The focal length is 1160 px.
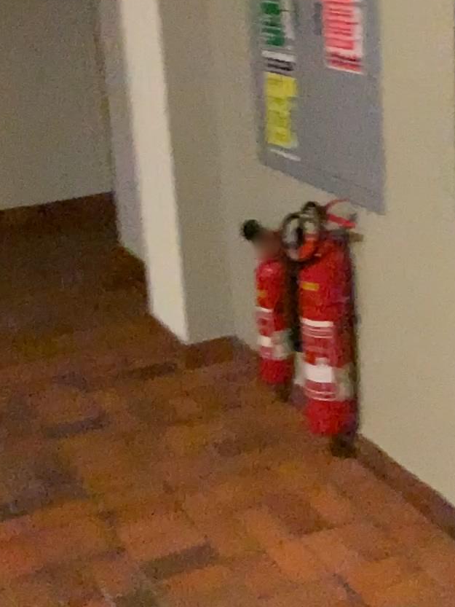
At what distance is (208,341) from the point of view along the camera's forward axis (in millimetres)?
4164

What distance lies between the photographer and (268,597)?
109 inches

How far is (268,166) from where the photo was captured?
11.9ft

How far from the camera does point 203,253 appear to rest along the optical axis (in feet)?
13.3

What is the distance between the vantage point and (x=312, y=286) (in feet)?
10.6

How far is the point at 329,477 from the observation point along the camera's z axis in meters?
3.32

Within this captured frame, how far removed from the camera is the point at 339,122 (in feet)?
10.2

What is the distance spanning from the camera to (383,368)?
3145 mm

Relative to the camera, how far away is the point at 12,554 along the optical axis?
304cm
